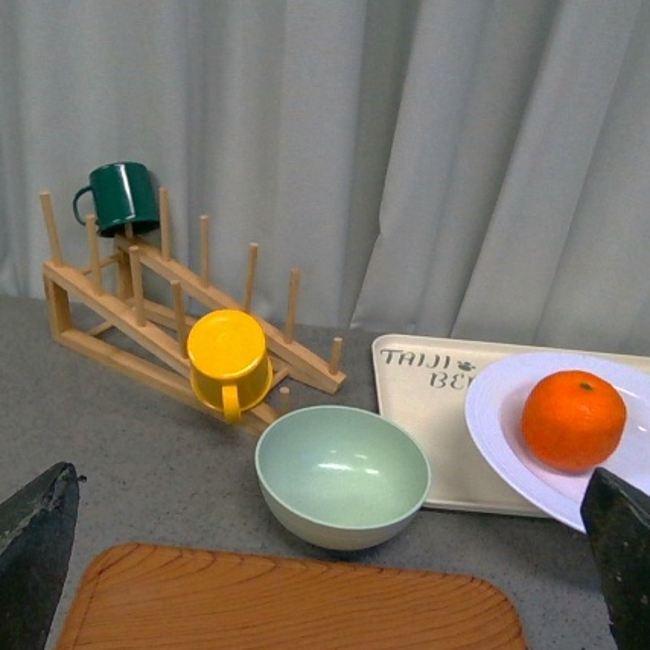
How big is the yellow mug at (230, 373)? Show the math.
True size ≈ 9.8 cm
Edges: (224, 309), (236, 423)
Size in the image = √((236 - 224)² + (423 - 309)²) = 115 px
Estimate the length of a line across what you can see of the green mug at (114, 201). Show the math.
True size ≈ 7.3 cm
Edges: (109, 163), (118, 230)
Size in the image = √((118 - 109)² + (230 - 163)²) = 68 px
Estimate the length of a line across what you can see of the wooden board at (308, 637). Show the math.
True size ≈ 30.4 cm
Edges: (61, 637), (522, 637)
Size in the image = 522 - 61 = 461 px
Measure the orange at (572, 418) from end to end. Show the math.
True size ≈ 8.3 cm
Edges: (549, 466), (594, 376)
Size in the image = √((594 - 549)² + (466 - 376)²) = 101 px
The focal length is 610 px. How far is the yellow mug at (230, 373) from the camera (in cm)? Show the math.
Distance from the camera = focal length · true size / size in the image = 610 · 9.8 / 115 = 52.0 cm
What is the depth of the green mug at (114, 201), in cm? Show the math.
Distance from the camera = focal length · true size / size in the image = 610 · 7.3 / 68 = 65.5 cm
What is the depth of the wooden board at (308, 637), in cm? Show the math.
Distance from the camera = focal length · true size / size in the image = 610 · 30.4 / 461 = 40.2 cm
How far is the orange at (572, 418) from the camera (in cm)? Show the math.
Distance from the camera = focal length · true size / size in the image = 610 · 8.3 / 101 = 50.1 cm
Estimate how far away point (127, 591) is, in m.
0.416
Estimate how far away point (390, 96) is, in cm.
62.8
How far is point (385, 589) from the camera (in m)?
0.431
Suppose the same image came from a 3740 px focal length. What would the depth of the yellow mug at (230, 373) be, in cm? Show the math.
Distance from the camera = focal length · true size / size in the image = 3740 · 9.8 / 115 = 318.7 cm
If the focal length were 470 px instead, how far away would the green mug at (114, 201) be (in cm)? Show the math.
Distance from the camera = focal length · true size / size in the image = 470 · 7.3 / 68 = 50.5 cm
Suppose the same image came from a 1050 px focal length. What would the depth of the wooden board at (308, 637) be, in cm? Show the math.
Distance from the camera = focal length · true size / size in the image = 1050 · 30.4 / 461 = 69.2 cm
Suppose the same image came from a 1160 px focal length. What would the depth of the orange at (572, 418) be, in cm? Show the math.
Distance from the camera = focal length · true size / size in the image = 1160 · 8.3 / 101 = 95.3 cm
